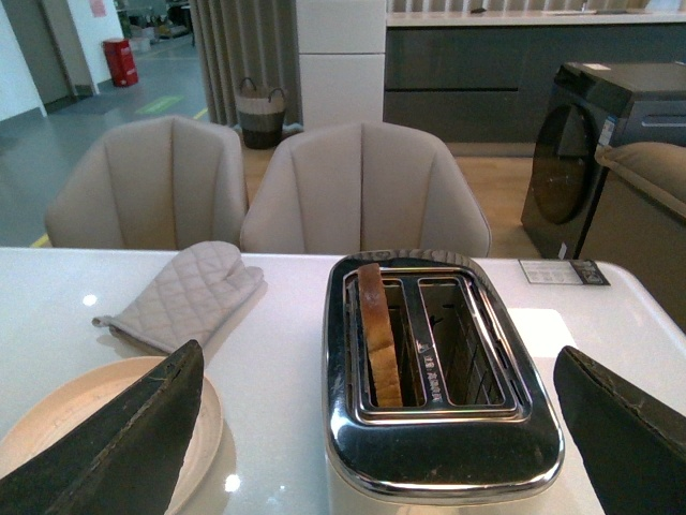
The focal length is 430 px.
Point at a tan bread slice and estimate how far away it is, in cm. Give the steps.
Location: (372, 295)
Endpoints: (366, 338), (391, 333)
Span in the image = sqrt((391 - 366)^2 + (338 - 333)^2) = 25 px
Physical span: about 1.9 cm
Depth = focal length * physical span / span in the image = 430 * 1.9 / 25 = 32.7 cm
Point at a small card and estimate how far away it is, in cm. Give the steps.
Location: (577, 273)
Endpoints: (524, 272), (600, 272)
Span in the image = 600 - 524 = 76 px
Physical span: about 13.3 cm
Depth = focal length * physical span / span in the image = 430 * 13.3 / 76 = 75.2 cm
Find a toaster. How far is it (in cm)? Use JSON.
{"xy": [473, 439], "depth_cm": 26.0}
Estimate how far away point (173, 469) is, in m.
0.085
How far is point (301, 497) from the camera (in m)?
0.415
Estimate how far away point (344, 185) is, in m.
0.915
